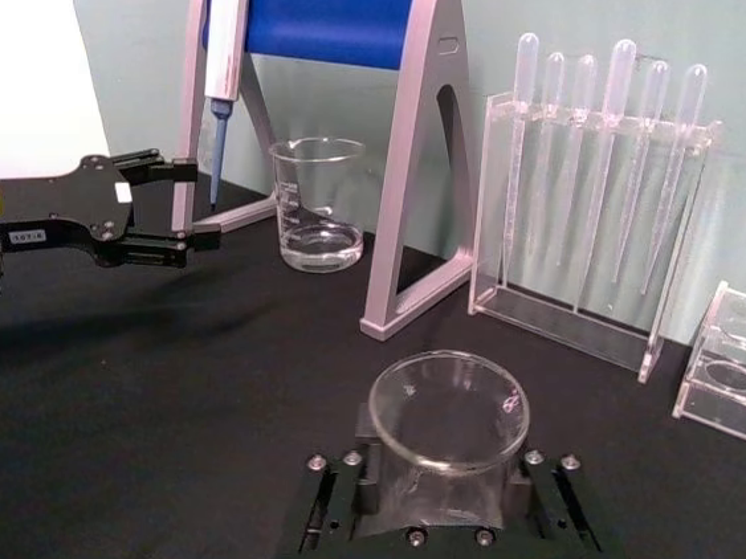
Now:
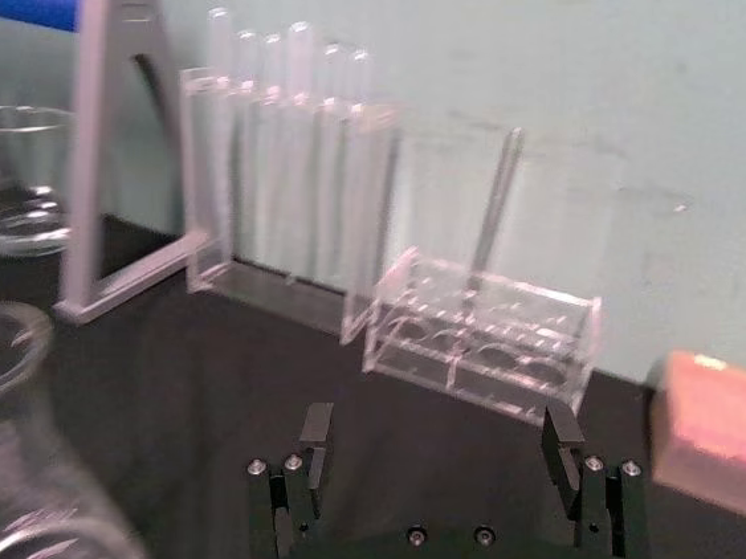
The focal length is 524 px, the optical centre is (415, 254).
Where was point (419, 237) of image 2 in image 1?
[725, 269]
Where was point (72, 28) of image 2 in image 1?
[396, 66]
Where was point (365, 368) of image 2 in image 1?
[674, 413]
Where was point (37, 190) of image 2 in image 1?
[320, 211]
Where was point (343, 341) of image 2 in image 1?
[642, 379]
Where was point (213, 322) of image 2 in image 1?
[499, 348]
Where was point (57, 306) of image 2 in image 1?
[363, 322]
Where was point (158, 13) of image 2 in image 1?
[463, 45]
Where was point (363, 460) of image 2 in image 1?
[703, 526]
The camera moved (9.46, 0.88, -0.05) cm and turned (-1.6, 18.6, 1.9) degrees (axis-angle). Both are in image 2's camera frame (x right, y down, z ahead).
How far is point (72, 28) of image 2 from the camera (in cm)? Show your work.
Match in image 1: (396, 66)
Lens distortion: small
With the camera's turn undone = (396, 66) rotated by (1.6, -18.6, -1.9) degrees = (209, 39)
Disparity in x = 209 − 72 = 137 px
Pixels from centre = 209 − 415 = -206 px
Depth = (focal length × move right − pixels from centre × move ahead) ÷ disparity = (524 × 9.46 − (-206) × (-0.05)) ÷ 137 = (4957.04 − 10.3) ÷ 137 = 4946.74 ÷ 137 = 36.1 cm
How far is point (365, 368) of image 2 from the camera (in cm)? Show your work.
Match in image 1: (674, 413)
Lens distortion: small
With the camera's turn undone = (674, 413) rotated by (1.6, -18.6, -1.9) degrees = (489, 378)
Disparity in x = 489 − 365 = 124 px
Pixels from centre = 489 − 415 = 74 px
Depth = (focal length × move right − pixels from centre × move ahead) ÷ disparity = (524 × 9.46 − 74 × (-0.05)) ÷ 124 = (4957.04 − (-3.7)) ÷ 124 = 4960.74 ÷ 124 = 40.0 cm
